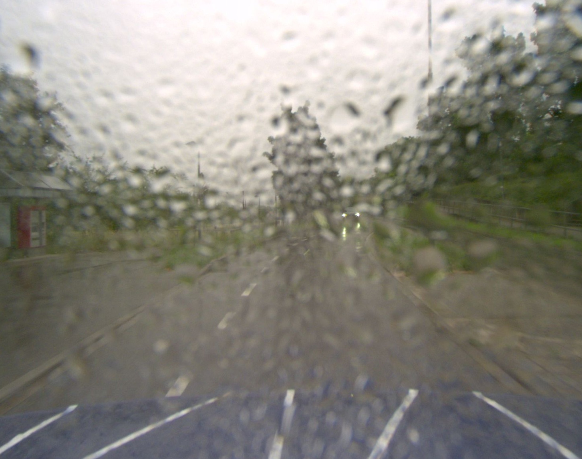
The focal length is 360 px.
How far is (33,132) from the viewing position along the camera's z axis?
13.0 meters

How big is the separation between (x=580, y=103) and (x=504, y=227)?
726 centimetres

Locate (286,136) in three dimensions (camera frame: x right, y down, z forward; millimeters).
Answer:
(-364, -7905, 30339)

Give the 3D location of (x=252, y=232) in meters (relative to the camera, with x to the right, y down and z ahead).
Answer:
(-1.91, 0.10, 18.00)

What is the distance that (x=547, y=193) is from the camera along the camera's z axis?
18.1 meters

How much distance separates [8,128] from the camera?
12.4 m

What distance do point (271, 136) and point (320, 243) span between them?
19188mm

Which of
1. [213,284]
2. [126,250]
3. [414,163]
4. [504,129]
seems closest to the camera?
[213,284]

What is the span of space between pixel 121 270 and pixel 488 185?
26.1m

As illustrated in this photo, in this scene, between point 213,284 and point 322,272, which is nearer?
point 213,284

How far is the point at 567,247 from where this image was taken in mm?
11100

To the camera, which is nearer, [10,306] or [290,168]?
[10,306]

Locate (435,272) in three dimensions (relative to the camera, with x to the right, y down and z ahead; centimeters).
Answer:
(315, 92, 801)

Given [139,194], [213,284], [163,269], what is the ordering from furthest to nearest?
[139,194] → [163,269] → [213,284]

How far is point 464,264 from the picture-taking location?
8105 mm

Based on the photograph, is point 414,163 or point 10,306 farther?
point 414,163

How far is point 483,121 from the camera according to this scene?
2706 centimetres

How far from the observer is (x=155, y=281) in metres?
8.59

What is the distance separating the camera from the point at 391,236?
43.4 ft

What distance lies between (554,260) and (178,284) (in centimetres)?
1158

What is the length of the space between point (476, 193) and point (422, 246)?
77.5 feet

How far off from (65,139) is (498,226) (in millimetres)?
19861

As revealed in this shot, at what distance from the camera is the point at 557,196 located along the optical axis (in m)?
17.7
